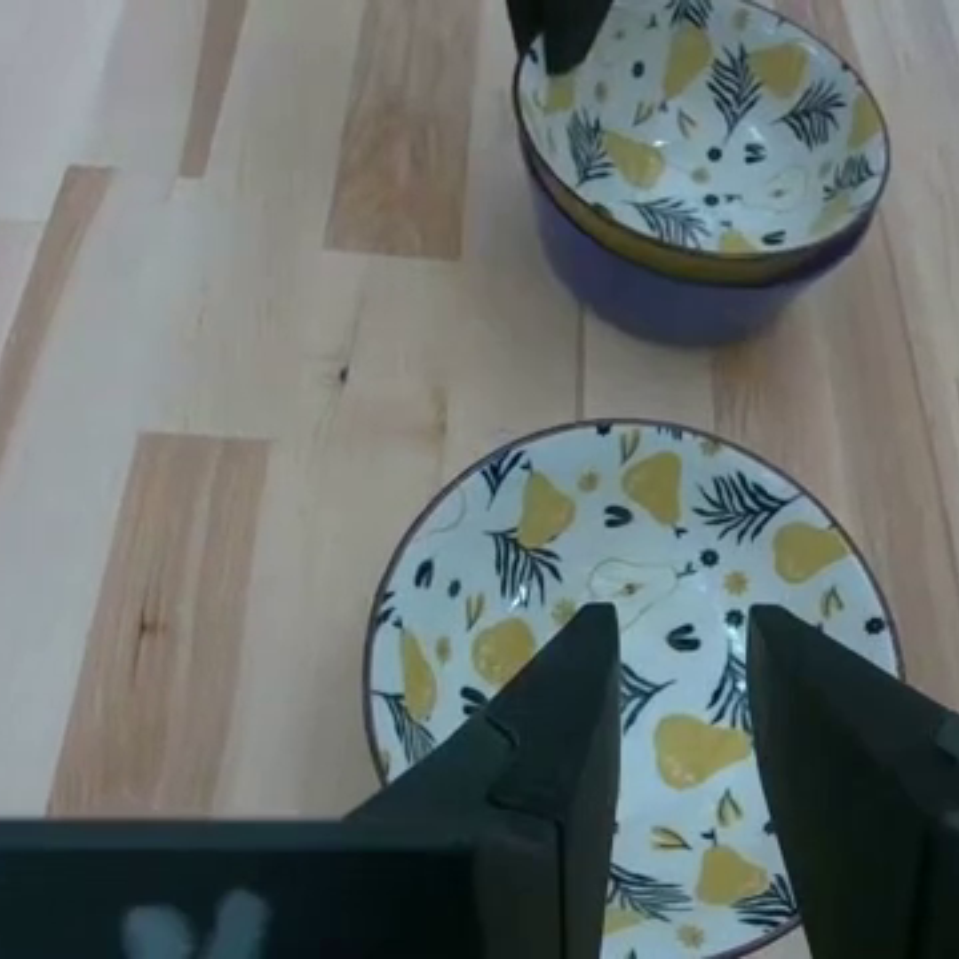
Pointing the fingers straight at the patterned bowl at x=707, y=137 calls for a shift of 1.0 inches right and 2.5 inches up.
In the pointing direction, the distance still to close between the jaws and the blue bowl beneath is 7.1 inches.
